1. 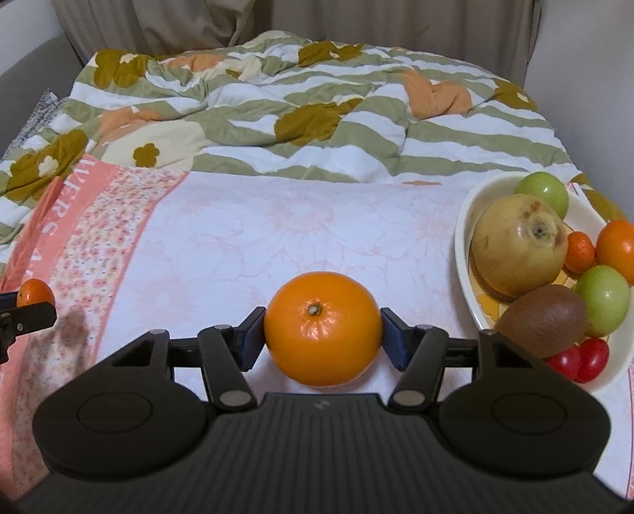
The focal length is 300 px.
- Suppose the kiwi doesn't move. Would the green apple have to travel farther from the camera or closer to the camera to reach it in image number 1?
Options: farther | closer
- closer
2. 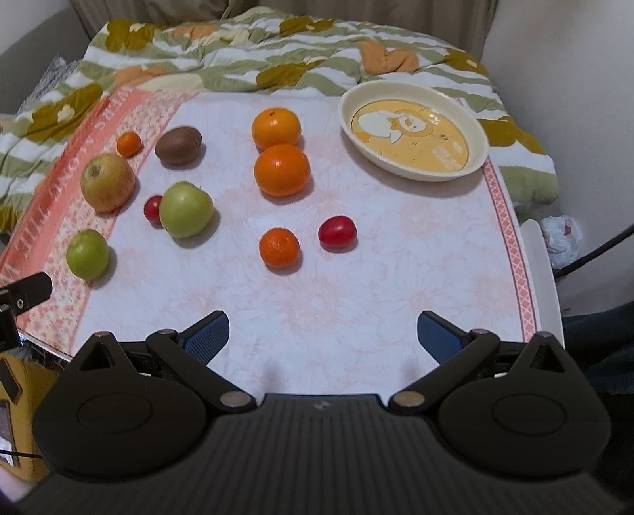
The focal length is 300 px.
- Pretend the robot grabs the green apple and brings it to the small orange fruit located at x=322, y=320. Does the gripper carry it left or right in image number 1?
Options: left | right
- left
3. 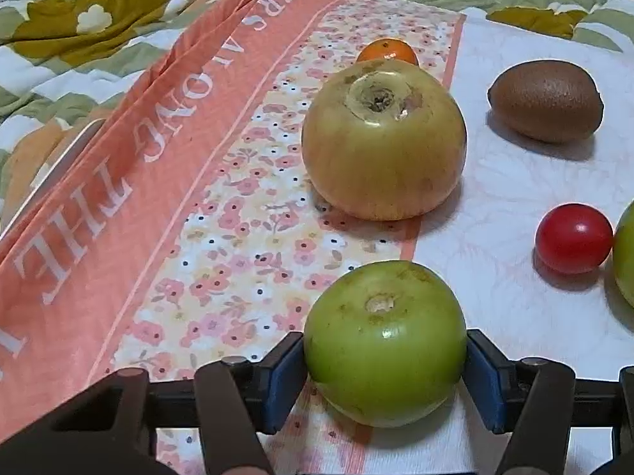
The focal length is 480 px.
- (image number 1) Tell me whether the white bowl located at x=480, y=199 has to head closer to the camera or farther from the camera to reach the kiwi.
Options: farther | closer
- closer
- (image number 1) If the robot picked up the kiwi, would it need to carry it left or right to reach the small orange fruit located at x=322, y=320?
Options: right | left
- left
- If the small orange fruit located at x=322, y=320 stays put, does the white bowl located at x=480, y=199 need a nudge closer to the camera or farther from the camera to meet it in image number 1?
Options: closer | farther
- closer
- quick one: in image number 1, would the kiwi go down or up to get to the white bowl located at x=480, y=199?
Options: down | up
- up
